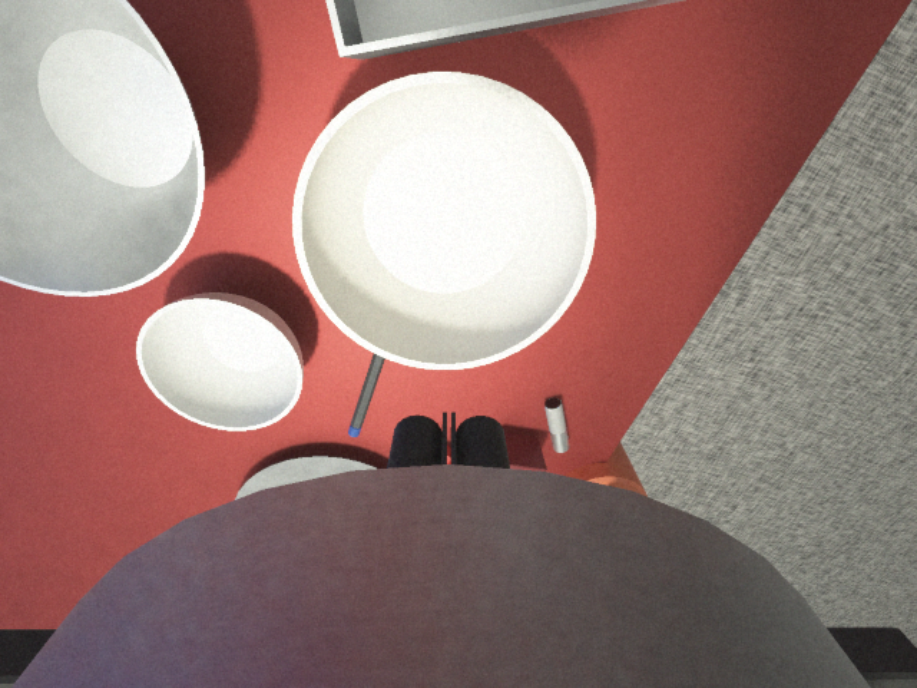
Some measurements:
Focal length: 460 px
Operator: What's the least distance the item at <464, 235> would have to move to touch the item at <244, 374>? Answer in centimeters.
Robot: 3.9 cm
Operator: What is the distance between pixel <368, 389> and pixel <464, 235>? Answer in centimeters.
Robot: 14.1 cm
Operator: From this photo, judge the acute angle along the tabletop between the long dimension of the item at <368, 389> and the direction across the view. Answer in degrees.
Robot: 70°
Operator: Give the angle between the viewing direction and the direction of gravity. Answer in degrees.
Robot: 31°
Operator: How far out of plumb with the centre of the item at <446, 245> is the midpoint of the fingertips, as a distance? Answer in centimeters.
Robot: 1.1 cm
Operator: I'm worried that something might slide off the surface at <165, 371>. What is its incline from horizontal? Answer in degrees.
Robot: 73°
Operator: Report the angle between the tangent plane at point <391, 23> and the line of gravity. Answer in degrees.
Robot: 90°
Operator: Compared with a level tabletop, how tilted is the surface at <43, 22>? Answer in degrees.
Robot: 65°
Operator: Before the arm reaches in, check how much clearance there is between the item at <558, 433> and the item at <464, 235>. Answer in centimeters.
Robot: 9.7 cm
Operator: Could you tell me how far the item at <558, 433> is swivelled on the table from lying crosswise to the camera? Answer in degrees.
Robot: 76°
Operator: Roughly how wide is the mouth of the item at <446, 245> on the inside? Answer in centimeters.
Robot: 15.5 cm
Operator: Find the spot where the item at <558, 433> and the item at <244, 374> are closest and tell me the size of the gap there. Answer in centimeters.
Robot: 18.8 cm
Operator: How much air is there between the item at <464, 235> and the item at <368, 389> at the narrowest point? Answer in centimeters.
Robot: 2.6 cm
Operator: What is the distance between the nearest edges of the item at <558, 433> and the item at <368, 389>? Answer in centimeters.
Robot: 13.4 cm
